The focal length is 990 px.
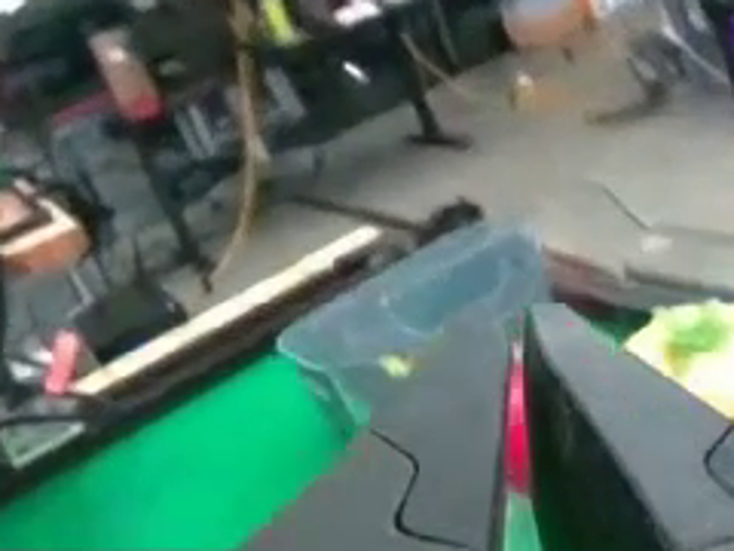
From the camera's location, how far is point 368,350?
59.6 centimetres

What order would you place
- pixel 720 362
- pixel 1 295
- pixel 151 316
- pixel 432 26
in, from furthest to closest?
pixel 432 26 > pixel 151 316 > pixel 1 295 > pixel 720 362

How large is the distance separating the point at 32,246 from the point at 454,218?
930 mm

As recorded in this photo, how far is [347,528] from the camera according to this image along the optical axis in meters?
0.062

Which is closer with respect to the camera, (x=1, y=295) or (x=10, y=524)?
(x=1, y=295)

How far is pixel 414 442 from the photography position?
0.074 meters

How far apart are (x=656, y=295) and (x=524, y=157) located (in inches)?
130.57

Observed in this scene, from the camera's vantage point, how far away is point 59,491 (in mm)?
710

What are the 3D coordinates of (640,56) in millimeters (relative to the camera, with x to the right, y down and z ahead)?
(1175, -937, 4128)

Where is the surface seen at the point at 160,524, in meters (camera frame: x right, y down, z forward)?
(-0.118, 0.143, 0.601)

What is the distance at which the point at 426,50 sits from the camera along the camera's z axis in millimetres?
4681

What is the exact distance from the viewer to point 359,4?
12.725ft

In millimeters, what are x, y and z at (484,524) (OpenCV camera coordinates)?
(7, 15, 62)

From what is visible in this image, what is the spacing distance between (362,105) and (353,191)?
494mm

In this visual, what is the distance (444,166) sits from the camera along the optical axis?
4074mm

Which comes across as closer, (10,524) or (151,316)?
(10,524)

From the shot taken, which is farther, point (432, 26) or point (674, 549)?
point (432, 26)

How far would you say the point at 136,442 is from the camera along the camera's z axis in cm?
73.4

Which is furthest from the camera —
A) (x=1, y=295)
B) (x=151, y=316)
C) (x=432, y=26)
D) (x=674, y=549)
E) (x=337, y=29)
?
(x=432, y=26)

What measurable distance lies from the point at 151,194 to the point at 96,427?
303.6 cm

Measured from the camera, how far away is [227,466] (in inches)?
24.99

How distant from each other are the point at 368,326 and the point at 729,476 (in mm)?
532

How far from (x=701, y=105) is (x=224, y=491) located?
11.382ft
